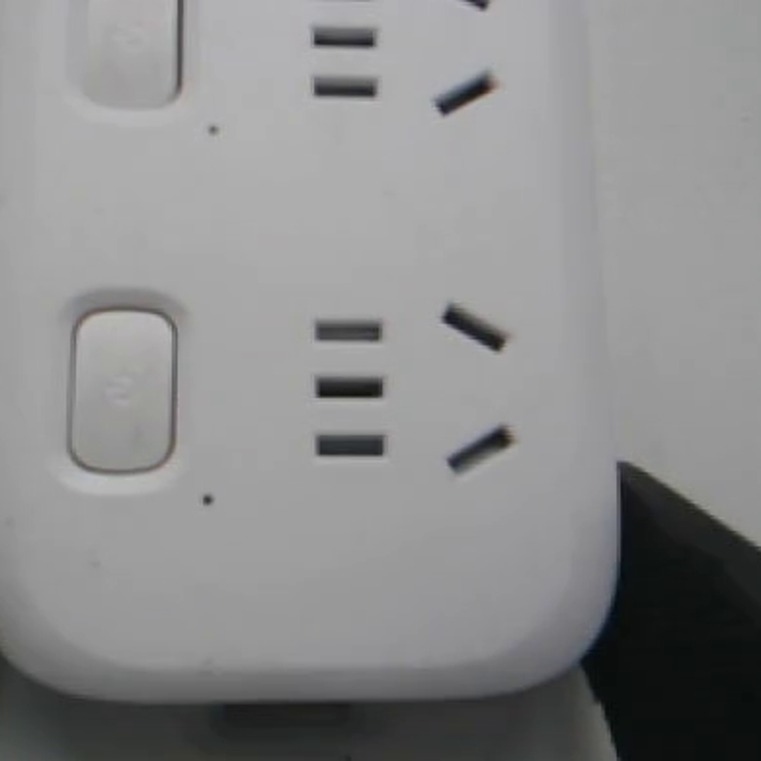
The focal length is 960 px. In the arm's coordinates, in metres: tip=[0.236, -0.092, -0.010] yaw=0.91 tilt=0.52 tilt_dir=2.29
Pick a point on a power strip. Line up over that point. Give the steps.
Power strip: at (295, 457)
Spot straight below the gripper: (298, 571)
Gap right in the image ≈ -0.004 m
Gap up in the image ≈ 0.013 m
Image right, in the arm's axes = (cos(yaw), sin(yaw)) = (cos(0.91), sin(0.91)) = (0.614, 0.790)
Image up, in the arm's axes = (-sin(yaw), cos(yaw)) = (-0.790, 0.614)
Move = gap right × image right + gap up × image up = -0.004 × (0.614, 0.790) + 0.013 × (-0.790, 0.614) = (-0.013, 0.005) m
Target = tip + move = (0.236, -0.092) + (-0.013, 0.005) = (0.223, -0.087) m
Length of the move = √((-0.013)² + 0.005²) = 0.014 m
Lined up to begin with (within 0.02 m)? 0.014 < 0.02, so yes
